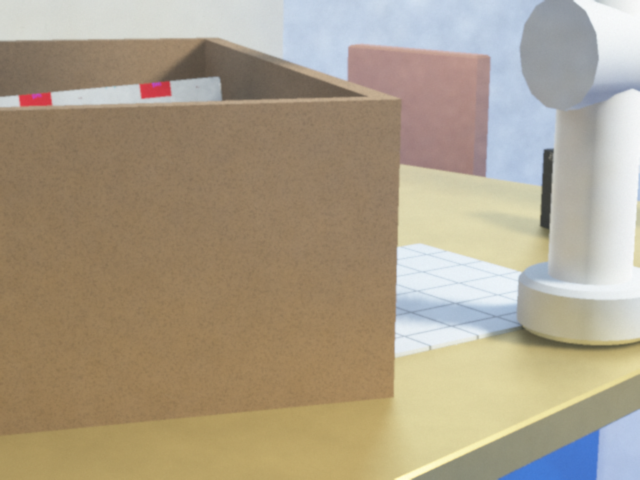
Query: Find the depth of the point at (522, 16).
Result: About 379.0 centimetres
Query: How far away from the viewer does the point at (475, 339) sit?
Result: About 92.9 centimetres
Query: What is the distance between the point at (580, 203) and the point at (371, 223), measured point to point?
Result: About 18.4 centimetres
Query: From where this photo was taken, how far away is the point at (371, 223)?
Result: About 78.8 centimetres
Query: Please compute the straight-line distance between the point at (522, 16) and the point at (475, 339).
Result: About 296.8 centimetres
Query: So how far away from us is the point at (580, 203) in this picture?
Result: About 91.1 centimetres
